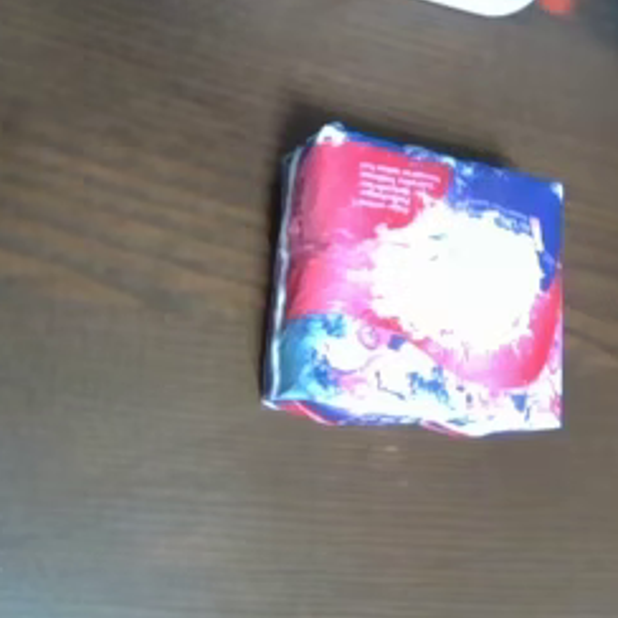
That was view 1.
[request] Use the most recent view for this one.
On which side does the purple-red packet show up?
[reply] right
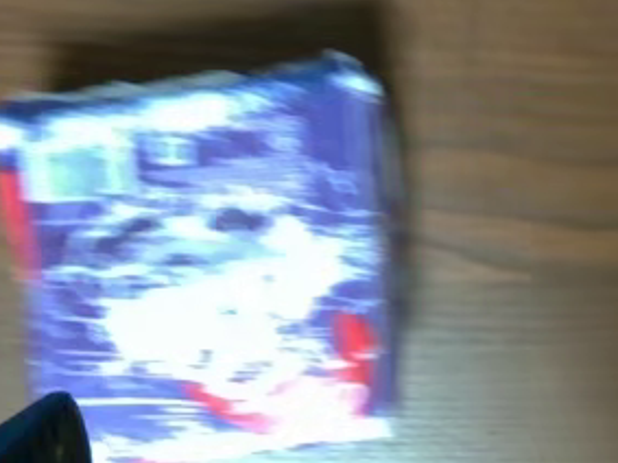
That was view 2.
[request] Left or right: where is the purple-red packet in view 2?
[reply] left
